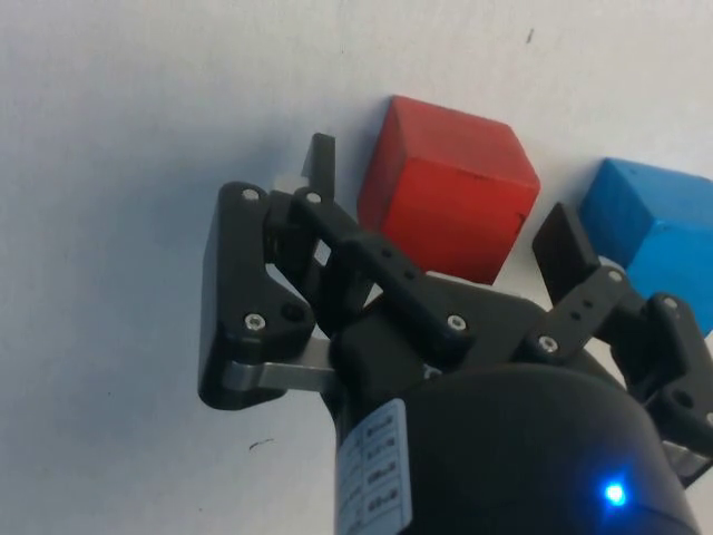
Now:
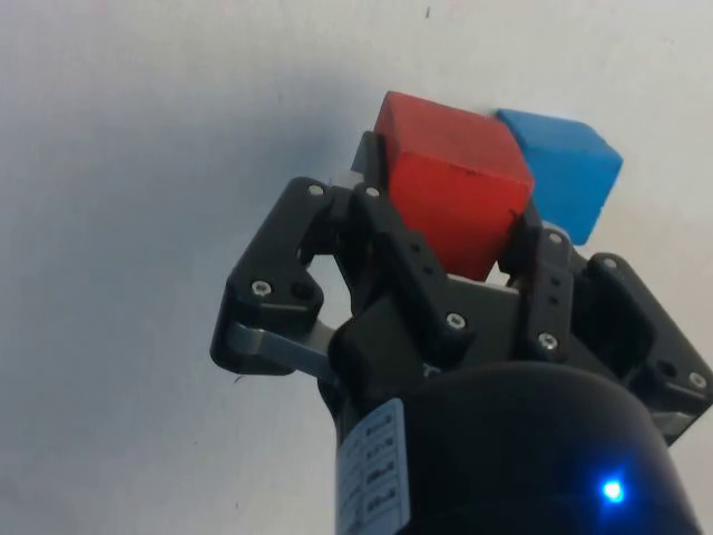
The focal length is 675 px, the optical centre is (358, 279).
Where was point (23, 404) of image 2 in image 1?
[2, 463]
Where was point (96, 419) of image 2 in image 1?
[86, 481]
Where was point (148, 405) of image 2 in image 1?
[147, 469]
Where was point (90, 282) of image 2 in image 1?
[81, 339]
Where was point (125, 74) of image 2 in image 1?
[129, 99]
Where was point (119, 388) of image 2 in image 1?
[114, 451]
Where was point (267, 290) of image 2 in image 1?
moved
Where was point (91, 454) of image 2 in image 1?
[81, 515]
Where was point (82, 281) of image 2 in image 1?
[71, 337]
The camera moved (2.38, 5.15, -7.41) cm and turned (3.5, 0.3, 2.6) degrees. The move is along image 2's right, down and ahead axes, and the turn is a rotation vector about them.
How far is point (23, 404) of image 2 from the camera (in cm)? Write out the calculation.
Same point in image 1: (2, 463)
Lens distortion: small
With the camera's turn undone = (2, 463) rotated by (-3.5, -0.3, -2.6) degrees = (0, 525)
Disparity in y = 525 - 404 = 121 px
Pixels from centre = 525 - 279 = 246 px
Depth = (focal length * move down - pixels from centre * move ahead) / disparity = (675 * 5.15 - 246 * (-7.41)) / 121 = (3476.25 - (-1822.86)) / 121 = 5299.11 / 121 = 43.8 cm
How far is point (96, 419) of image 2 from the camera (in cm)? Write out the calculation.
Same point in image 1: (86, 481)
Lens distortion: small
With the camera's turn undone = (86, 481) rotated by (-3.5, -0.3, -2.6) degrees = (87, 540)
Disparity in y = 540 - 419 = 121 px
Pixels from centre = 540 - 279 = 261 px
Depth = (focal length * move down - pixels from centre * move ahead) / disparity = (675 * 5.15 - 261 * (-7.41)) / 121 = (3476.25 - (-1934.01)) / 121 = 5410.26 / 121 = 44.7 cm
